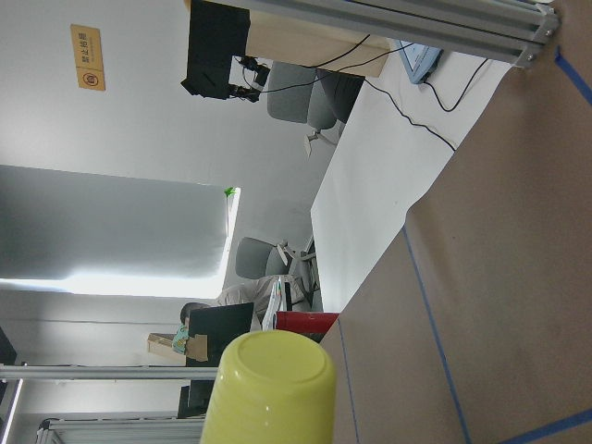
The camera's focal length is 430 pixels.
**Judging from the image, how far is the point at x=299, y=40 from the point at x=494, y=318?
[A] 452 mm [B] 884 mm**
[B] 884 mm

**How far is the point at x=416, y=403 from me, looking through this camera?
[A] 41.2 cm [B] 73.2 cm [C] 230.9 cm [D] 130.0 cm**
[B] 73.2 cm

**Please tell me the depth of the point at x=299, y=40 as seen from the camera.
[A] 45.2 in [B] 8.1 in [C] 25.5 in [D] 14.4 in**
[A] 45.2 in

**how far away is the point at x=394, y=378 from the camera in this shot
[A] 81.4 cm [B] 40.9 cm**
[A] 81.4 cm

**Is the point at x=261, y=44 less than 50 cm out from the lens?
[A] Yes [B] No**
[B] No

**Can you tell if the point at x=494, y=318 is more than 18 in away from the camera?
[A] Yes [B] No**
[A] Yes

